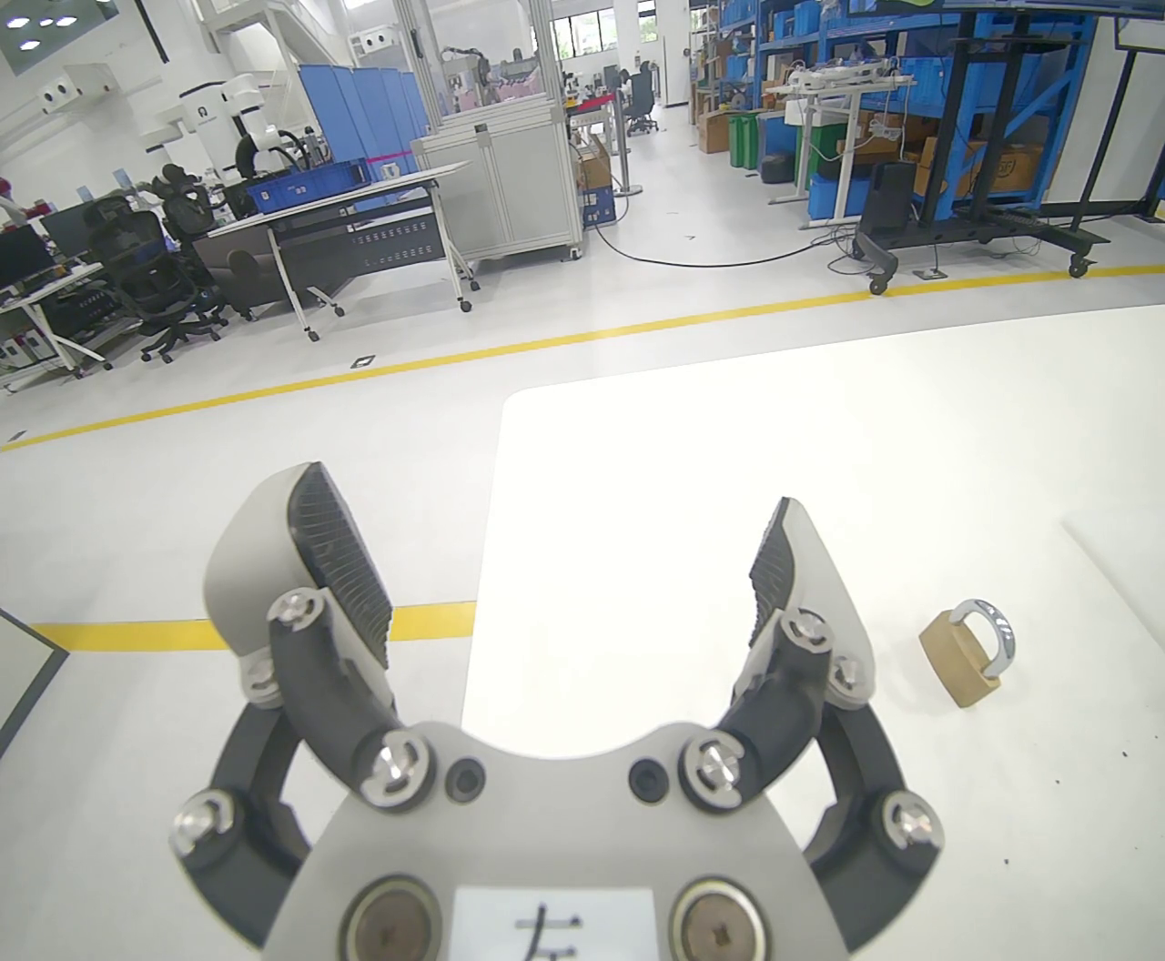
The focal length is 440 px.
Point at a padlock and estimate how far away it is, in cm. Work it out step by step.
Pixel: (965, 655)
Opposite edges: (948, 610), (997, 687)
Apparent span = √((997 − 948)² + (687 − 610)²) = 91 px
True span ≈ 4.4 cm
Depth = focal length × true span ÷ apparent span = 440 × 4.4 ÷ 91 = 21.3 cm
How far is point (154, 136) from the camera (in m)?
3.192
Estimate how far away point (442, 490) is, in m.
1.563
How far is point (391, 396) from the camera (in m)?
2.098
